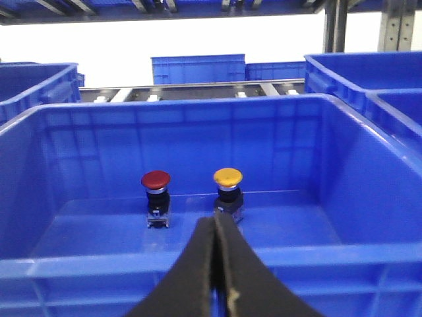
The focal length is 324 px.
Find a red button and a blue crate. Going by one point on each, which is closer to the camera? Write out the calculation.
Red button: pixel (157, 180), depth ≈ 43.5 cm
Blue crate: pixel (369, 255), depth ≈ 18.5 cm
Comparison: 18.5 < 43.5
Closer to the camera: blue crate
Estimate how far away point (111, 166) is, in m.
0.503
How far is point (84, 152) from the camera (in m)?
0.492
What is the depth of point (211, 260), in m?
0.085
